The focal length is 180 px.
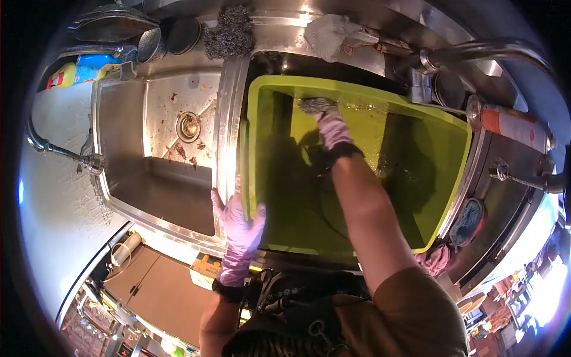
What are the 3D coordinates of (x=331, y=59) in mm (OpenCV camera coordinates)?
(51, -193, 235)

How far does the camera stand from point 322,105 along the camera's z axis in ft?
1.339

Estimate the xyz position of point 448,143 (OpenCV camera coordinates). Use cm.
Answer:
(37.2, -9.8, 33.5)

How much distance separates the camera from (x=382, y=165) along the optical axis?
1.863ft

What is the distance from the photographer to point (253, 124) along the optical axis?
270 millimetres

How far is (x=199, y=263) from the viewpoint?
4.177 feet

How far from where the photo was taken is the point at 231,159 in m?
0.317

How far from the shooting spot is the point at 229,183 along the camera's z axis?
336 millimetres

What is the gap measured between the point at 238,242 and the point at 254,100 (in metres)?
0.253

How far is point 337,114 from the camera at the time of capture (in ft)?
1.293

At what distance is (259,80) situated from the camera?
0.780 ft

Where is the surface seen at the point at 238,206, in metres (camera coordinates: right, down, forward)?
(-0.106, 0.041, 0.310)

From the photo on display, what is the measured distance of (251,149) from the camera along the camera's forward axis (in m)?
0.289

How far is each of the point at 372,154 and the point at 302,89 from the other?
29.7cm

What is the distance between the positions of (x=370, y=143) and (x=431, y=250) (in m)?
0.376
